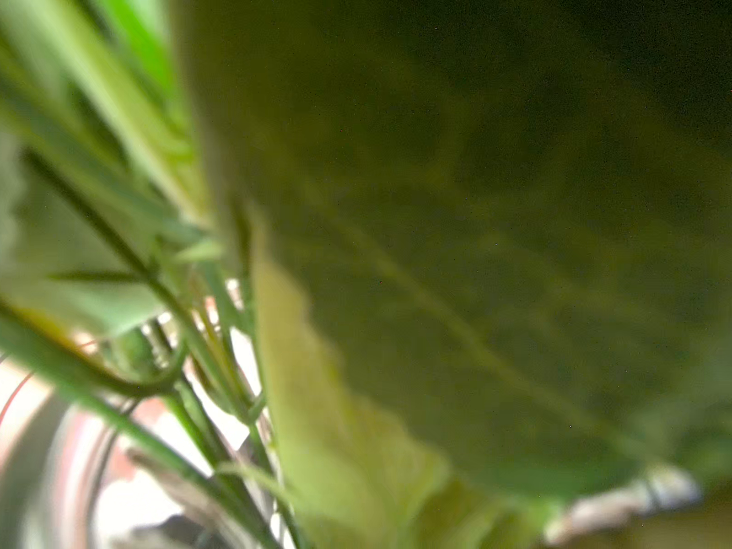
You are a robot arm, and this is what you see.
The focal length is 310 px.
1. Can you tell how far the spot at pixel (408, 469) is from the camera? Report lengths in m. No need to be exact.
About 0.07 m.
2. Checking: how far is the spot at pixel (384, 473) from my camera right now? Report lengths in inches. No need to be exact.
About 3 in.
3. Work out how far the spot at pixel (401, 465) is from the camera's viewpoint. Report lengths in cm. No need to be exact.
About 7 cm.
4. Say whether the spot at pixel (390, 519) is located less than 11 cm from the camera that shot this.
Yes.
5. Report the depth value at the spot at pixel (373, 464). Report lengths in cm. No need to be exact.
About 7 cm.
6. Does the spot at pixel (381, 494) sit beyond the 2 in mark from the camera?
Yes.
